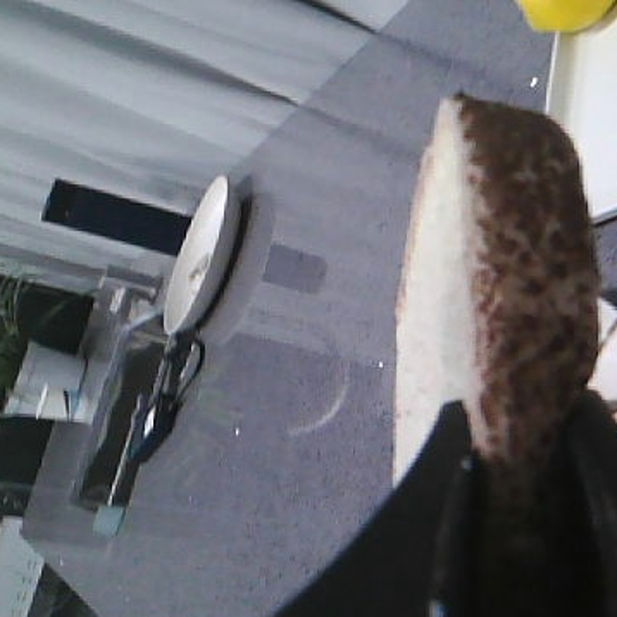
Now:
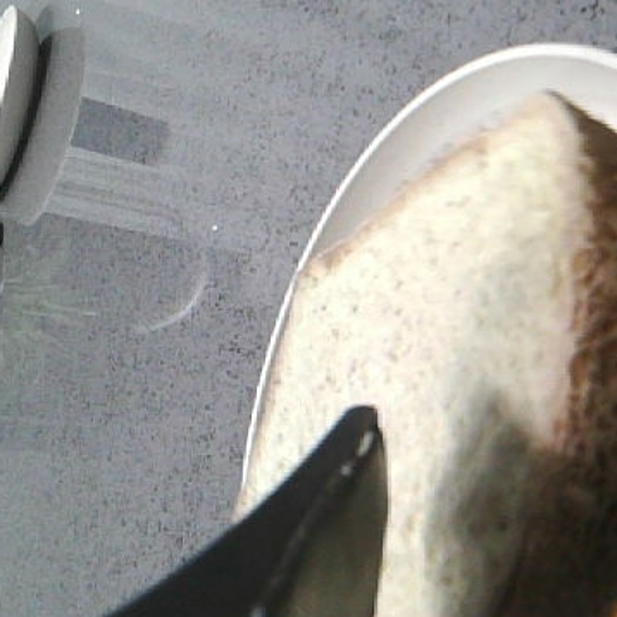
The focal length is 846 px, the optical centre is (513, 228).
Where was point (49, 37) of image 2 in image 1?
[249, 197]
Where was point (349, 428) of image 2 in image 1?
on the gripper
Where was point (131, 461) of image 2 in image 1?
[314, 526]
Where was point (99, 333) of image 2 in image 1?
[288, 434]
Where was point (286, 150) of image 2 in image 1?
hidden
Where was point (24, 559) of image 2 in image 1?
[222, 603]
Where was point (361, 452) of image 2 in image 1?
on the gripper
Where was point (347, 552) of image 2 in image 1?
on the gripper
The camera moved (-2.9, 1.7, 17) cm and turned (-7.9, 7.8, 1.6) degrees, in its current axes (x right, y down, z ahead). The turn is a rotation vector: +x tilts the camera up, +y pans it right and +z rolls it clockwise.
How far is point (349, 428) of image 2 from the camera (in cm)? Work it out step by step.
Same point in image 1: it moves with the camera, so can't triangulate
Estimated depth ~ 10.4 cm
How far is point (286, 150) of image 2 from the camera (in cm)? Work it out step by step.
Same point in image 1: hidden, so can't triangulate
Estimated depth ~ 34.5 cm
